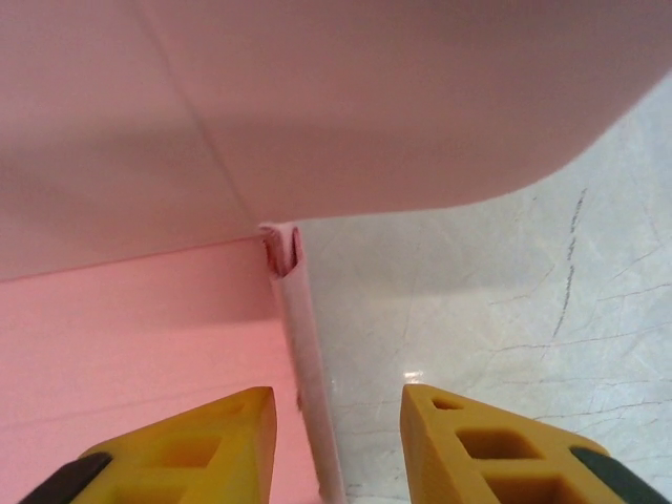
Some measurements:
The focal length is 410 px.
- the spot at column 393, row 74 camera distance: 4in
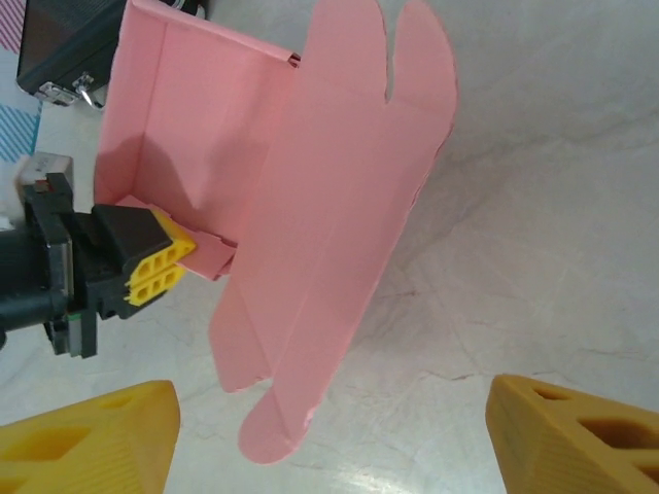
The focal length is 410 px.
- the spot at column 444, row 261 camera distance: 9in
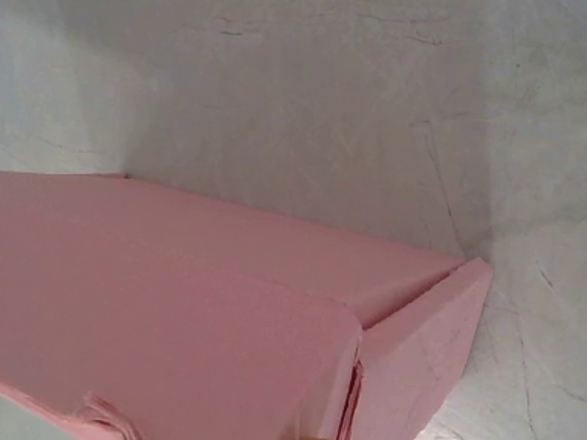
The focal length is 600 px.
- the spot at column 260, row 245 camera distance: 6in
